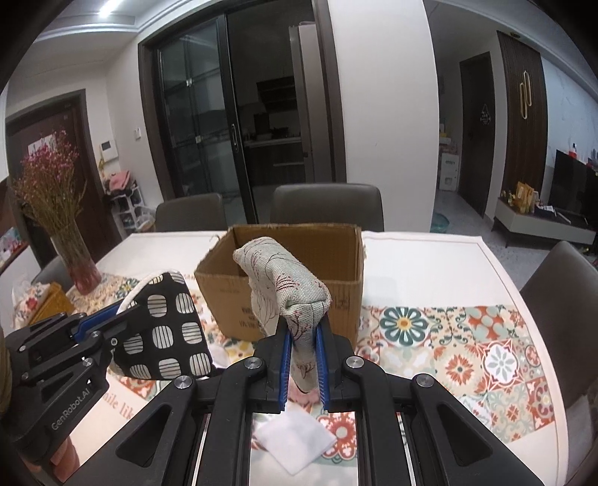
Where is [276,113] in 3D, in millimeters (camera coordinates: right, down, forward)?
(-409, -2274, 3115)

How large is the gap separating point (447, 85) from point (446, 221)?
2.587 m

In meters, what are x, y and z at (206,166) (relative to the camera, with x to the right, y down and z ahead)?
(-0.770, -0.732, 1.630)

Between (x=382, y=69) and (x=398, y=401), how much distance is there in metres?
1.469

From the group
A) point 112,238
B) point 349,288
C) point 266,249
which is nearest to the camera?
point 266,249

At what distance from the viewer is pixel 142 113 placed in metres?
1.294

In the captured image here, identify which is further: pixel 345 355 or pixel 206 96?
pixel 206 96

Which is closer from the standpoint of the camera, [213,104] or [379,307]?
[379,307]

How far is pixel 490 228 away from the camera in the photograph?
1.945m

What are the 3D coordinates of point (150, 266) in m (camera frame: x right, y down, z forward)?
(-0.493, 0.028, 0.632)

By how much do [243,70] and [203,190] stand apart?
2.510 metres

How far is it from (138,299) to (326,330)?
13.5 cm

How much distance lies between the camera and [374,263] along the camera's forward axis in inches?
20.85

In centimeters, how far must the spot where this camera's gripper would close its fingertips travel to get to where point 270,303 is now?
2.5

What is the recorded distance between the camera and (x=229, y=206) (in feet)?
5.995

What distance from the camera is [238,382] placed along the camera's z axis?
66 millimetres

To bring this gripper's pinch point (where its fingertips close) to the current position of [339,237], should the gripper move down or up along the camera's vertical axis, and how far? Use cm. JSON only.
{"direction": "up", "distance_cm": 7.1}

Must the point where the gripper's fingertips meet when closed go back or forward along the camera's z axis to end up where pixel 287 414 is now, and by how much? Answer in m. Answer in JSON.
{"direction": "forward", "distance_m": 0.133}

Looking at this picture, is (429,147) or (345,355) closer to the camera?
(345,355)

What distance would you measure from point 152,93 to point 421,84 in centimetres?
200.6

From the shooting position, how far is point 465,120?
2.230 meters

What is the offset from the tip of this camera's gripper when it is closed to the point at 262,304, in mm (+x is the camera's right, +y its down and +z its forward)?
(-27, -6, 19)

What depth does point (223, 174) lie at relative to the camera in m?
1.657

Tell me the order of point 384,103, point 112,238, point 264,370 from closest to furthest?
point 264,370, point 384,103, point 112,238

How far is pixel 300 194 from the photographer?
743 millimetres

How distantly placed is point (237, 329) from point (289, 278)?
28.7 cm

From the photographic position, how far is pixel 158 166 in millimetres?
1588
